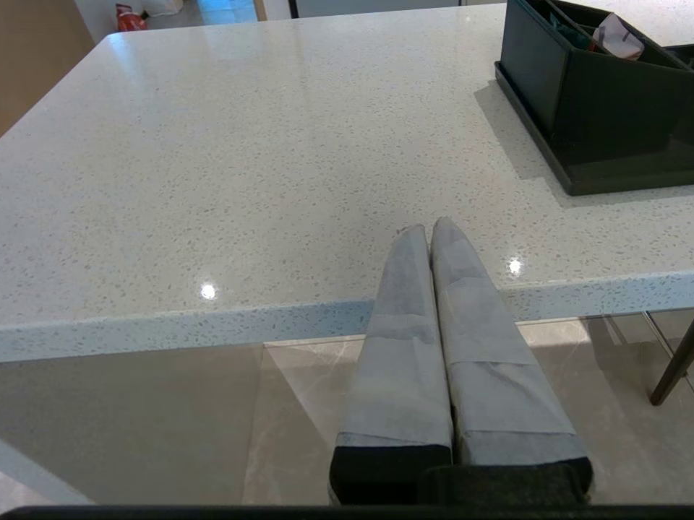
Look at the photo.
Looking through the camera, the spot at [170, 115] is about 0.544 m away.
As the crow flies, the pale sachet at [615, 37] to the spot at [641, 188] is 0.143 m.
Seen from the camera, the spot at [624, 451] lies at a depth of 1.041 m.
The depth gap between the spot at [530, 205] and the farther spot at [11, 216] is 0.064 m.
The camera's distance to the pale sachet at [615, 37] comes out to 0.398 m.
